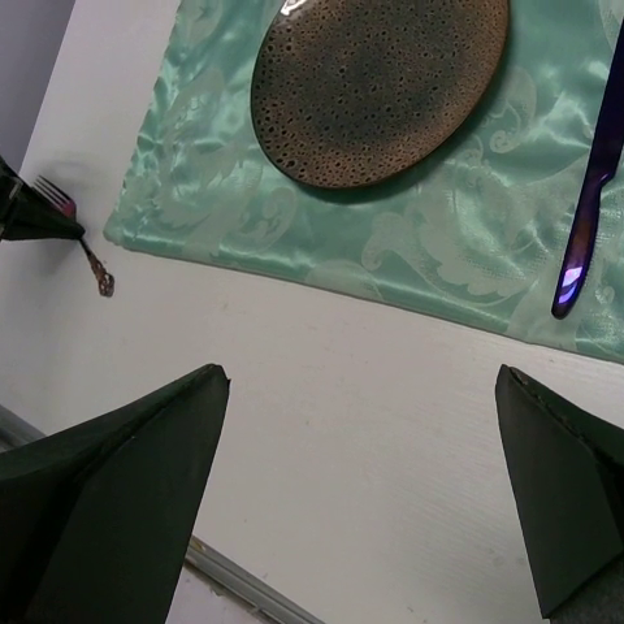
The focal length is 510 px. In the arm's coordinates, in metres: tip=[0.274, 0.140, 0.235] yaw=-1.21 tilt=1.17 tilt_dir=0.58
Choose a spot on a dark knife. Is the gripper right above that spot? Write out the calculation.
Dark knife: pixel (614, 113)
Going straight down, the gripper lands at: (523, 411)
Error right in the picture ≈ 0.074 m
Error up in the picture ≈ 0.196 m
Picture right, in the arm's axes = (cos(yaw), sin(yaw)) = (cos(-1.21), sin(-1.21)) = (0.353, -0.936)
Picture up, in the arm's axes = (-sin(yaw), cos(yaw)) = (0.936, 0.353)
Move = error right * picture right + error up * picture up = 0.074 * (0.353, -0.936) + 0.196 * (0.936, 0.353) = (0.210, 0.000) m
Target = tip + move = (0.274, 0.140) + (0.210, 0.000) = (0.484, 0.140) m
Distance to move = sqrt(0.210^2 + 0.000^2) = 0.210 m
Lined up (within 0.02 m)? 0.210 >= 0.02, so no
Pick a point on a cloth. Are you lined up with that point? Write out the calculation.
Cloth: pixel (458, 241)
Going straight down, the gripper lands at: (523, 411)
Error right in the picture ≈ -0.039 m
Error up in the picture ≈ 0.125 m
Picture right, in the arm's axes = (cos(yaw), sin(yaw)) = (cos(-1.21), sin(-1.21)) = (0.353, -0.936)
Picture up, in the arm's axes = (-sin(yaw), cos(yaw)) = (0.936, 0.353)
Move = error right * picture right + error up * picture up = -0.039 * (0.353, -0.936) + 0.125 * (0.936, 0.353) = (0.103, 0.081) m
Target = tip + move = (0.274, 0.140) + (0.103, 0.081) = (0.377, 0.221) m
Distance to move = sqrt(0.103^2 + 0.081^2) = 0.131 m
Lined up (within 0.02 m)? 0.131 >= 0.02, so no
